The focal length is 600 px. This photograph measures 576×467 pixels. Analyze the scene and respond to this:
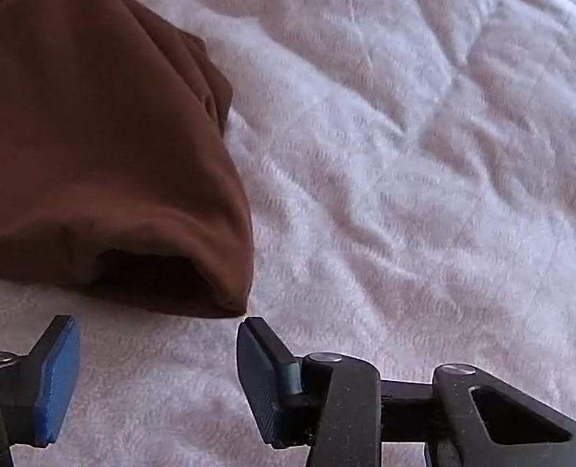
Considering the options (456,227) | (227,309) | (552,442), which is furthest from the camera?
(456,227)

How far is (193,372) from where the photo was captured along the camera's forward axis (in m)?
0.324

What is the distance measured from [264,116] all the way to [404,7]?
0.175 metres

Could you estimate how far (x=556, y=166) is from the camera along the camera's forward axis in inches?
17.20

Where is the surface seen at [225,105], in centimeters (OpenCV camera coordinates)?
(-4.1, -8.5, 40.2)

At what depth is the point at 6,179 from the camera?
336mm

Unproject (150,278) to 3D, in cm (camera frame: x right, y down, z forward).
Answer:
(-7.6, 2.6, 33.3)

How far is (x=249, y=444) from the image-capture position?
310 millimetres

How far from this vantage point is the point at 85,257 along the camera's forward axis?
0.299 metres

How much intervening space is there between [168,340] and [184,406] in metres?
0.038

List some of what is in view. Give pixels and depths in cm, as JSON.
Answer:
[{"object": "brown garment", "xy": [14, 104], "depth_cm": 36.1}]

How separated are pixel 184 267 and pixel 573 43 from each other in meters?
0.406

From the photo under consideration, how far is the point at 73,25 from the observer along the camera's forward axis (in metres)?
0.378

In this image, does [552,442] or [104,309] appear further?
[104,309]

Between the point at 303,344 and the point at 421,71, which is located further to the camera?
the point at 421,71

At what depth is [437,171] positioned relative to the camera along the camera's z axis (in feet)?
1.380

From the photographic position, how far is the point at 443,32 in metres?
0.480

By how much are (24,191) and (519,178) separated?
1.114 feet
